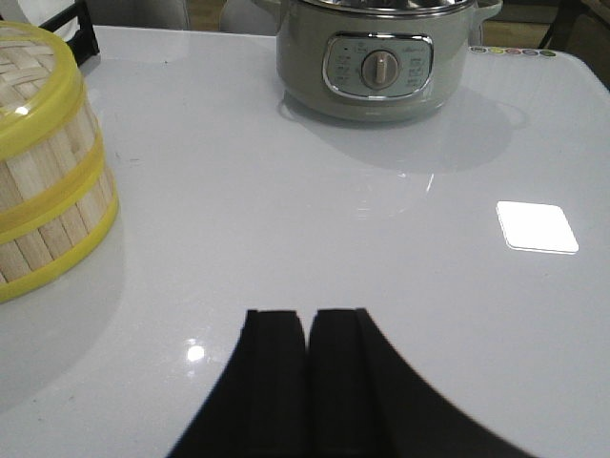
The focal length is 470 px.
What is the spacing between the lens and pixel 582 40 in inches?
57.94

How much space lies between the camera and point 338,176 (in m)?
0.504

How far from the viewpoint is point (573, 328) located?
36.4cm

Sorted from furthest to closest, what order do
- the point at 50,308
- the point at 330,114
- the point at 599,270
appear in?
1. the point at 330,114
2. the point at 599,270
3. the point at 50,308

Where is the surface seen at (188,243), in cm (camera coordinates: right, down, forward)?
(-10.2, 2.3, 42.3)

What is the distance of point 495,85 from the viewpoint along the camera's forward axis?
687mm

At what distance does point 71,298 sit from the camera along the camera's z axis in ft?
1.237

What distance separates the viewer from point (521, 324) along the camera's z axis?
0.363 metres

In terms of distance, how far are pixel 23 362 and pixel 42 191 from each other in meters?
0.123

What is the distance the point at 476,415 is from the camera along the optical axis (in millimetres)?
310

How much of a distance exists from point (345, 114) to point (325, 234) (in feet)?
0.640

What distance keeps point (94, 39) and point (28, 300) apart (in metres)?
0.490

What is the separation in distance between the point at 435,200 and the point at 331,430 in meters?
0.418

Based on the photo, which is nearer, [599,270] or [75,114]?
[75,114]

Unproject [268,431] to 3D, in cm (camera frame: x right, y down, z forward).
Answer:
(-0.5, 3.4, 7.5)

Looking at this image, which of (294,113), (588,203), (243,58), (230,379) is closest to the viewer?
(230,379)

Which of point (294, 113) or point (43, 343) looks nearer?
point (43, 343)

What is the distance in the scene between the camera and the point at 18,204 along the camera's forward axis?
1.121 feet

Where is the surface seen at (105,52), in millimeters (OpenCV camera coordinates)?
(-307, -259, 739)

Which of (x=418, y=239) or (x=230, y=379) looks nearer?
(x=230, y=379)

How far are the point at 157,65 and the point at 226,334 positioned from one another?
505mm

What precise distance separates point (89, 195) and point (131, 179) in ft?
0.325

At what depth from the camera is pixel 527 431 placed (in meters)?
0.304
